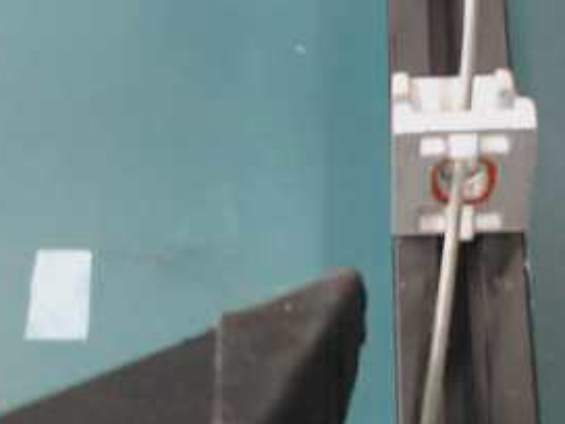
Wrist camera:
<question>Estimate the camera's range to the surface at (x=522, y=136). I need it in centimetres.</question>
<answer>Depth: 17.7 cm.</answer>
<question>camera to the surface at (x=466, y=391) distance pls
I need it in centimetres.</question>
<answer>Somewhere near 18.9 cm.</answer>
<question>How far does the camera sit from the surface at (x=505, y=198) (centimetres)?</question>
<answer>That's 19.0 cm.</answer>
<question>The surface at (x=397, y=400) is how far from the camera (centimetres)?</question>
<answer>Close to 18.7 cm.</answer>
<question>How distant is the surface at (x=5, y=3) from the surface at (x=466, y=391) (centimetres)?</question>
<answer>My estimate is 14.0 cm.</answer>
